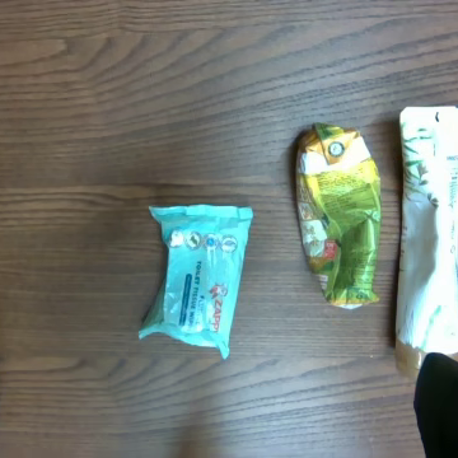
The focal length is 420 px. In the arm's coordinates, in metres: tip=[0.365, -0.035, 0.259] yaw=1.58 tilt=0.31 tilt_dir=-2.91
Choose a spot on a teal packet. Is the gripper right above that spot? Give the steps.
Teal packet: at (205, 229)
Where the gripper would land: (211, 225)
Offset right in the picture ≈ -0.005 m
Offset up in the picture ≈ -0.003 m
Picture right, in the arm's axes = (cos(yaw), sin(yaw)) = (cos(1.58), sin(1.58)) = (-0.009, 1.000)
Picture up, in the arm's axes = (-sin(yaw), cos(yaw)) = (-1.000, -0.009)
Move = offset right * picture right + offset up * picture up = -0.005 * (-0.009, 1.000) + (-0.003) * (-1.000, -0.009) = (0.003, -0.005) m
New position = tip + move = (0.365, -0.035) + (0.003, -0.005) = (0.368, -0.040) m
Distance to move = sqrt(0.003^2 + (-0.005)^2) = 0.006 m
Lined up (within 0.02 m)? 0.006 < 0.02, so yes
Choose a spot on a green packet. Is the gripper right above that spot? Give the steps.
Green packet: at (337, 173)
Where the gripper would land: (211, 225)
Offset right in the picture ≈ 0.089 m
Offset up in the picture ≈ 0.044 m
Picture right, in the arm's axes = (cos(yaw), sin(yaw)) = (cos(1.58), sin(1.58)) = (-0.009, 1.000)
Picture up, in the arm's axes = (-sin(yaw), cos(yaw)) = (-1.000, -0.009)
Move = offset right * picture right + offset up * picture up = 0.089 * (-0.009, 1.000) + 0.044 * (-1.000, -0.009) = (-0.045, 0.089) m
New position = tip + move = (0.365, -0.035) + (-0.045, 0.089) = (0.320, 0.054) m
Distance to move = sqrt((-0.045)^2 + 0.089^2) = 0.100 m
Lined up (within 0.02 m)? 0.100 >= 0.02, so no
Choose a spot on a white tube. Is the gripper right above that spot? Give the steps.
White tube: at (431, 330)
Where the gripper would land: (211, 225)
Offset right in the picture ≈ 0.168 m
Offset up in the picture ≈ -0.073 m
Picture right, in the arm's axes = (cos(yaw), sin(yaw)) = (cos(1.58), sin(1.58)) = (-0.009, 1.000)
Picture up, in the arm's axes = (-sin(yaw), cos(yaw)) = (-1.000, -0.009)
Move = offset right * picture right + offset up * picture up = 0.168 * (-0.009, 1.000) + (-0.073) * (-1.000, -0.009) = (0.071, 0.169) m
New position = tip + move = (0.365, -0.035) + (0.071, 0.169) = (0.436, 0.134) m
Distance to move = sqrt(0.071^2 + 0.169^2) = 0.183 m
Lined up (within 0.02 m)? 0.183 >= 0.02, so no
